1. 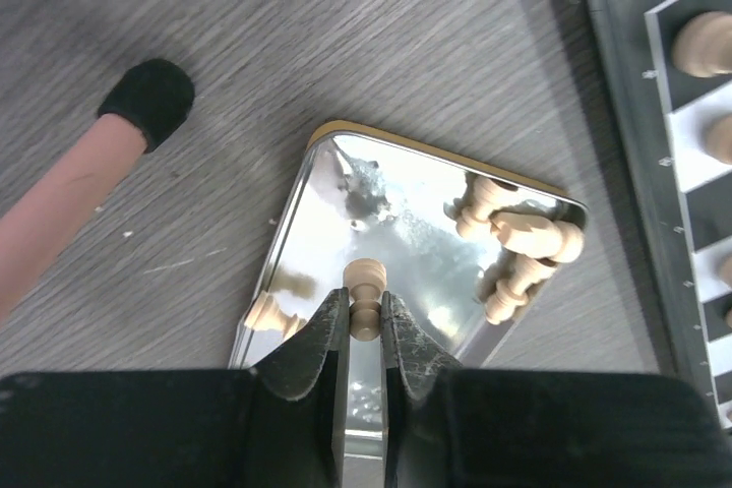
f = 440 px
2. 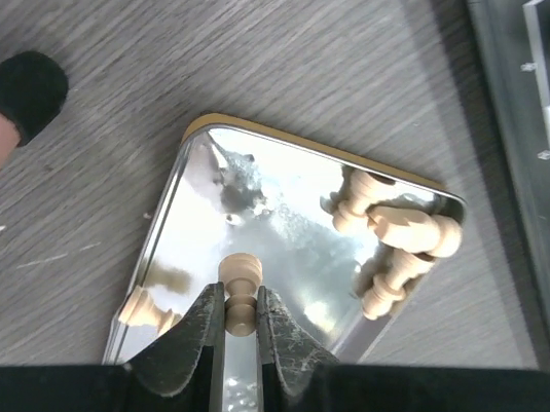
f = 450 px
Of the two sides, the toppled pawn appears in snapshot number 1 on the right.
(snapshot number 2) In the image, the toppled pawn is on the right.
